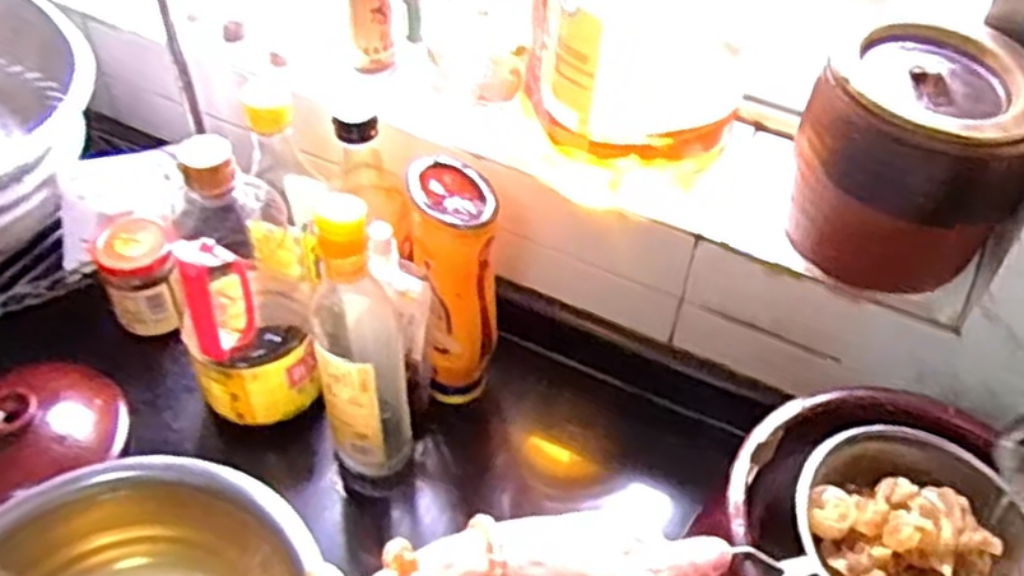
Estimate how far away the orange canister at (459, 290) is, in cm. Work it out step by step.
Edges: (448, 156), (471, 400)
Actual size ≈ 18.5 cm
Size in pixels = √((471 - 448)² + (400 - 156)²) = 245 px
Focal length ≈ 910 px
Depth = focal length · actual size / size in pixels = 910 · 18.5 / 245 = 68.7 cm
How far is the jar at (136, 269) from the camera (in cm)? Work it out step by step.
Edges: (127, 215), (143, 337)
Actual size ≈ 10.4 cm
Size in pixels = √((143 - 127)² + (337 - 215)²) = 123 px
Depth = focal length · actual size / size in pixels = 910 · 10.4 / 123 = 76.9 cm
